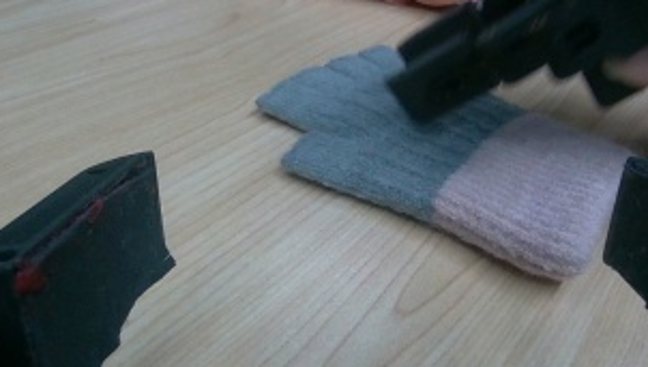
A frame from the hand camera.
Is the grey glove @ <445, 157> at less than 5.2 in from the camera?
nope
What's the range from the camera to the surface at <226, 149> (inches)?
approximately 8.2 in
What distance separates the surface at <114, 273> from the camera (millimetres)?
approximately 80 mm
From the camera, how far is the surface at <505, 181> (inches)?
approximately 6.6 in
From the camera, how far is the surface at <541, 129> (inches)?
approximately 7.5 in
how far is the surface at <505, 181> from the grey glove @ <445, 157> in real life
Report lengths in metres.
approximately 0.025 m
